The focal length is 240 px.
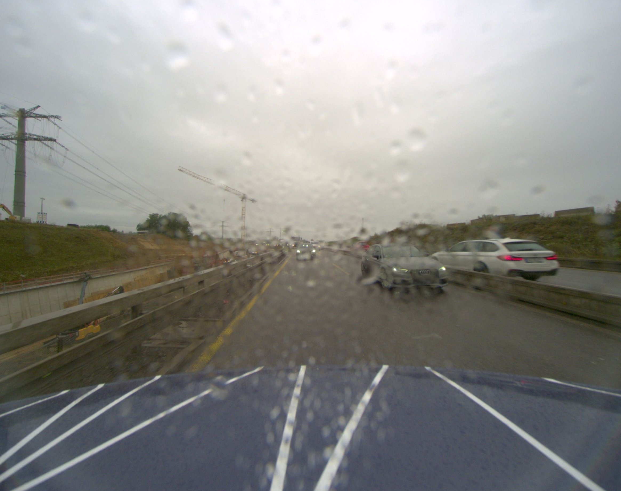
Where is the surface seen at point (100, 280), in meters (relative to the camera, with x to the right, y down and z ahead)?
(-39.38, 6.60, 44.31)

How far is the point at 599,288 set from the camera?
19.1ft

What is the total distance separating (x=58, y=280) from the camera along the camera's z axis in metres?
38.9

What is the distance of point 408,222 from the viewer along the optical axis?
46970 mm

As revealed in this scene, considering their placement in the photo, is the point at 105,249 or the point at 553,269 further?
the point at 105,249

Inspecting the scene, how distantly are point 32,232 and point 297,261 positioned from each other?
190 ft

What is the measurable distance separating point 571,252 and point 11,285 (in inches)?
2184

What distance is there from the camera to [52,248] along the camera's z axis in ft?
146

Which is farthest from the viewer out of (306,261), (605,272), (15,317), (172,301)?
(15,317)

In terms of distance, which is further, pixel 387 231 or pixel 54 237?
pixel 387 231

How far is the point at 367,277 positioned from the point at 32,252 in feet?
192

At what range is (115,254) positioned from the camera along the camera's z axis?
182 ft

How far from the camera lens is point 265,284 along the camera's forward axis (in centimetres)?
969

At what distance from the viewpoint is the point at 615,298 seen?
252 inches

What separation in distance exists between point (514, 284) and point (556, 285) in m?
1.14

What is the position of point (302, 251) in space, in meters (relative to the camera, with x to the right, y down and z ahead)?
(-0.77, 0.50, 21.41)

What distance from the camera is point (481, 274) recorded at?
8646 millimetres

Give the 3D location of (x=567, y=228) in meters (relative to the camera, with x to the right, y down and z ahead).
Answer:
(21.09, -1.41, 20.52)

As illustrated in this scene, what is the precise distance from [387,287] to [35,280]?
52553 mm

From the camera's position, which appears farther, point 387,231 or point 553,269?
point 387,231

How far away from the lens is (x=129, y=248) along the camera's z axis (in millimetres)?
63283

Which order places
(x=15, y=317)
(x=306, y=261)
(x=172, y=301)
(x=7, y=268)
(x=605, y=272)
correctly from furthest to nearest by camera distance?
(x=7, y=268)
(x=15, y=317)
(x=306, y=261)
(x=605, y=272)
(x=172, y=301)

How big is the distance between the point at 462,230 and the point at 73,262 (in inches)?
2585
